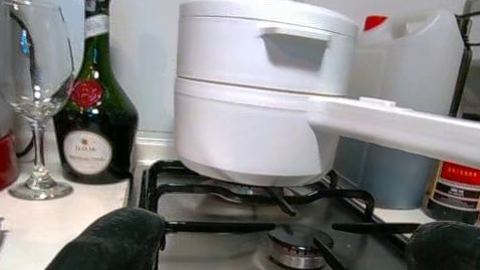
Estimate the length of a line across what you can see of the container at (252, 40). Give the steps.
Actual size: about 17.6 cm
Edge pixels: (179, 32), (351, 52)
Size in pixels = sqrt((351 - 179)^2 + (52 - 32)^2) = 173 px
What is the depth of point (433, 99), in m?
0.50
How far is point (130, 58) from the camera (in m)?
0.58
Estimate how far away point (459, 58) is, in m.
0.50
